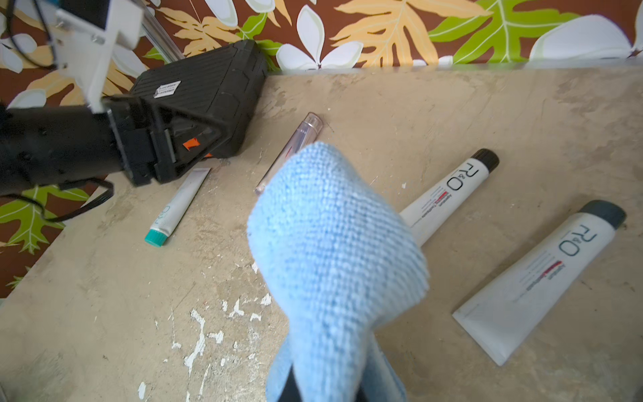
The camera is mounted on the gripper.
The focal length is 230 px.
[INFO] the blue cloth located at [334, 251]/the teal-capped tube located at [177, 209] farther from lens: the teal-capped tube
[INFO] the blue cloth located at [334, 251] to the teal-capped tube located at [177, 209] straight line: 43.4 centimeters
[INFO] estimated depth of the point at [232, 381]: 26.4 centimeters
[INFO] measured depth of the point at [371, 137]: 36.9 centimeters
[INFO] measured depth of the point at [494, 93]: 33.9 centimeters
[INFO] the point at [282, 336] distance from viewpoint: 26.9 centimeters
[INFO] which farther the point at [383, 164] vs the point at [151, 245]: the point at [151, 245]
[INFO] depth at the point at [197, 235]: 38.4 centimeters
